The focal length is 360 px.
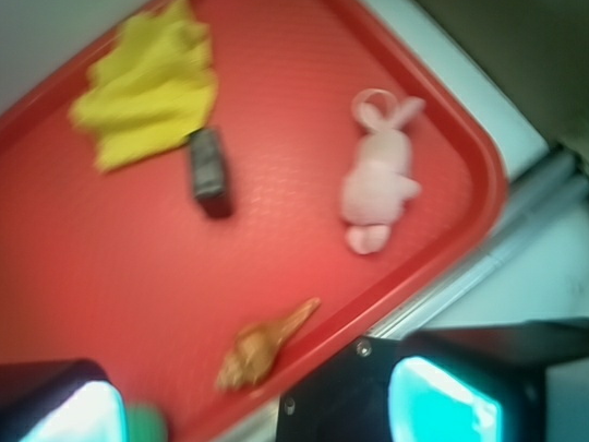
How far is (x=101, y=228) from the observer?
26.0 cm

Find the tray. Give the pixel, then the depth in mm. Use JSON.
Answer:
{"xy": [28, 246], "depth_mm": 258}

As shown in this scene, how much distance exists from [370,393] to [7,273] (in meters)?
0.284

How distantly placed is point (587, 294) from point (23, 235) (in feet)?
1.409

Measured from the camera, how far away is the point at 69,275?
25.4 cm

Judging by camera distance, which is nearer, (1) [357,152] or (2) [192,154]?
(2) [192,154]

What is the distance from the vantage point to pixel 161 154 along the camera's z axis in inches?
10.64

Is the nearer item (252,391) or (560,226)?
(252,391)

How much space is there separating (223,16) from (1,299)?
0.289m

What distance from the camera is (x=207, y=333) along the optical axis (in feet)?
0.805

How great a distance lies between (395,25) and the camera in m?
0.293

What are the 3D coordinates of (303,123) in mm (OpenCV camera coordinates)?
(7, -73, 274)

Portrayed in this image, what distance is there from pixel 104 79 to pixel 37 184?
3.96 inches

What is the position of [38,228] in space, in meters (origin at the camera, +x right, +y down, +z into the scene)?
(-0.201, 0.005, 0.261)

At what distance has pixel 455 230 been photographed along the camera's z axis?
25.0 centimetres

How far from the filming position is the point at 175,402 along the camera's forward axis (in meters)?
0.237

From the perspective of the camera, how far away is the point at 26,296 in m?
0.251

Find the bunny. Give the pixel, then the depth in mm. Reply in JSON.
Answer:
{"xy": [376, 178], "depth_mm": 229}

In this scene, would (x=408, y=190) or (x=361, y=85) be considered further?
(x=361, y=85)
